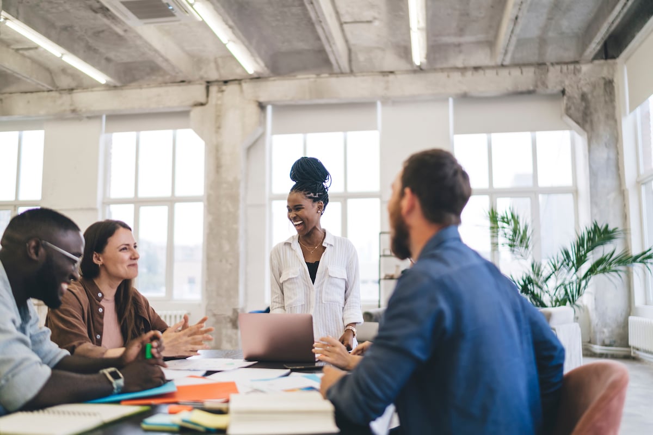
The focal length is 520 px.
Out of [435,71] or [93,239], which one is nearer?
[93,239]

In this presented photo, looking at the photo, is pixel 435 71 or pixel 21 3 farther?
pixel 435 71

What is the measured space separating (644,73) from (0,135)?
426 inches

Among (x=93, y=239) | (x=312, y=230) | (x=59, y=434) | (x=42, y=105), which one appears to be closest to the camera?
(x=59, y=434)

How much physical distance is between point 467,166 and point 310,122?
8.81ft

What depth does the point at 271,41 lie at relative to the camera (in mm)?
8062

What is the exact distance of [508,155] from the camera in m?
8.44

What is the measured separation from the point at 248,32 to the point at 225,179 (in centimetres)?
236

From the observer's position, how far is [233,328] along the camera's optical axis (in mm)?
8188

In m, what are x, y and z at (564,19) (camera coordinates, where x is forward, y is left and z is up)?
(7.28, -3.32, 2.76)

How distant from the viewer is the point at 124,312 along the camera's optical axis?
247 cm

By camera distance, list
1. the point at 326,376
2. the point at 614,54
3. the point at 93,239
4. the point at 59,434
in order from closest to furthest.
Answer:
the point at 59,434 < the point at 326,376 < the point at 93,239 < the point at 614,54

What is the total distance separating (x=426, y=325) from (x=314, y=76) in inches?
302

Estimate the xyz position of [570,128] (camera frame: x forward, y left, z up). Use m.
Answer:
(8.10, -3.79, 1.38)

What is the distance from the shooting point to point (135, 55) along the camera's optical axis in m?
8.51

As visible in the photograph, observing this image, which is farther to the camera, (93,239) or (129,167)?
(129,167)

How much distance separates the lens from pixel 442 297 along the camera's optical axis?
1181 millimetres

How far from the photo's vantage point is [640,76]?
22.8 ft

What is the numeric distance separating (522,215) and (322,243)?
20.6 ft

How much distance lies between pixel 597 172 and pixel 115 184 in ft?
26.3

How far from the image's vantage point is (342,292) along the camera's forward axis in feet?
9.24

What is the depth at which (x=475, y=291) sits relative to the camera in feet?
4.01

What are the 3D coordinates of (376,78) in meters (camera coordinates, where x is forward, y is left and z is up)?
(8.23, -0.79, 2.20)
